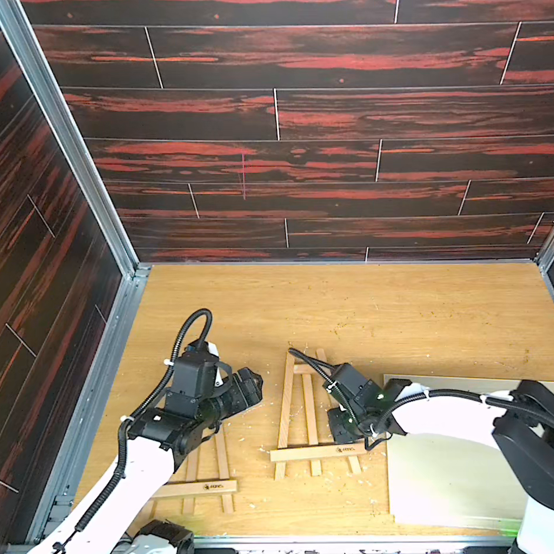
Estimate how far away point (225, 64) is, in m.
0.827
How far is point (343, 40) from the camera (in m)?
0.785
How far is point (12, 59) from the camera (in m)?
0.799
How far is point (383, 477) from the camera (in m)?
0.853
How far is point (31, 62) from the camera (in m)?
0.810
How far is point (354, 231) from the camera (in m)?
1.158
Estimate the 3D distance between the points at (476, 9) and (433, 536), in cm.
94.5
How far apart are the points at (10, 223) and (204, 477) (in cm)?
59.4
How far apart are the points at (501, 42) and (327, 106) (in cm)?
34.2
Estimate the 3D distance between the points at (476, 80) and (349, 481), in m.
0.830
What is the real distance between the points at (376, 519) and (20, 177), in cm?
92.3
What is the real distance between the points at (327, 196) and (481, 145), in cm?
36.5
